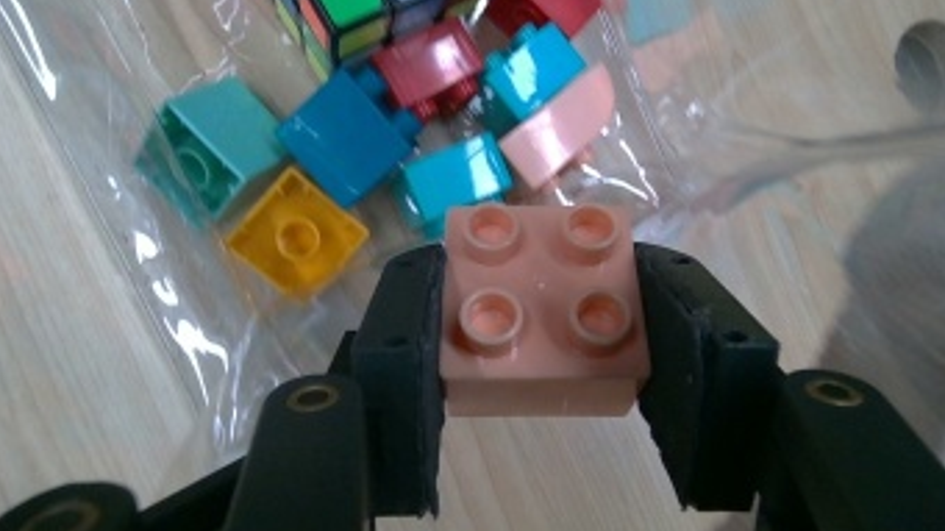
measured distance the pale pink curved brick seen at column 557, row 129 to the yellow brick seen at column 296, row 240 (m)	0.091
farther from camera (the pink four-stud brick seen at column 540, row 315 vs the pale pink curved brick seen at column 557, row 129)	pale pink curved brick
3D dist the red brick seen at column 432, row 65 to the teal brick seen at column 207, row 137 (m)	0.070
